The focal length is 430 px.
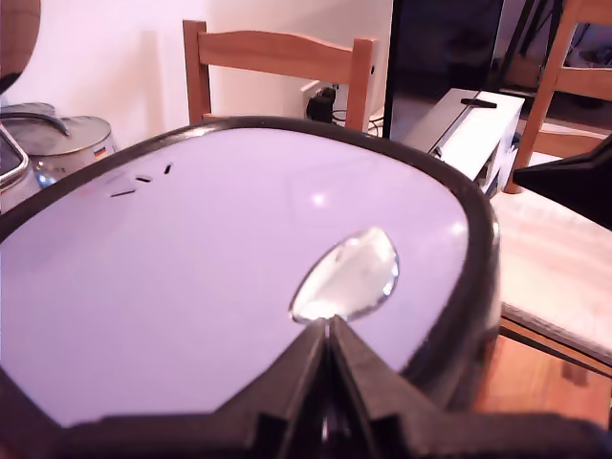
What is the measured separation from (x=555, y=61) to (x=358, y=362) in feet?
3.395

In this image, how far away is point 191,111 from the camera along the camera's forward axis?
77.7 cm

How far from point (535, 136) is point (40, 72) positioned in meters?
0.986

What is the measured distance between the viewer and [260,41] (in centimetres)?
67.0

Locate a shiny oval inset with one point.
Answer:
(349,275)

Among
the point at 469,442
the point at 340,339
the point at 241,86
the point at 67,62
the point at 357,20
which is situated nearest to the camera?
the point at 469,442

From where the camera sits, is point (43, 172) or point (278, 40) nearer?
point (43, 172)

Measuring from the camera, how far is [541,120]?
988mm

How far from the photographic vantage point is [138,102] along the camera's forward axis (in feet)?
2.476

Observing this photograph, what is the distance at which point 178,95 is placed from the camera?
0.824m

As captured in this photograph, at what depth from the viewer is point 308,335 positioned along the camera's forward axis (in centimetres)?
11.5

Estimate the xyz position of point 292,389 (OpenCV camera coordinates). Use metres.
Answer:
(-0.004, 0.033, 0.088)

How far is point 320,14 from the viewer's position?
44.87 inches

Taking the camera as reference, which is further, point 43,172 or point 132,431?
point 43,172

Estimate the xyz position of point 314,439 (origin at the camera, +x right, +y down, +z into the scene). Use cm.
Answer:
(0.1, 4.9, 10.1)

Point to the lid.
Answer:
[221, 269]

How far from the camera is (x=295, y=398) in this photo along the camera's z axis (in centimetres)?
8.4

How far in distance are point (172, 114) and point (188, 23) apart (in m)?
0.186

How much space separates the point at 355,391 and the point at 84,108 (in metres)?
0.724
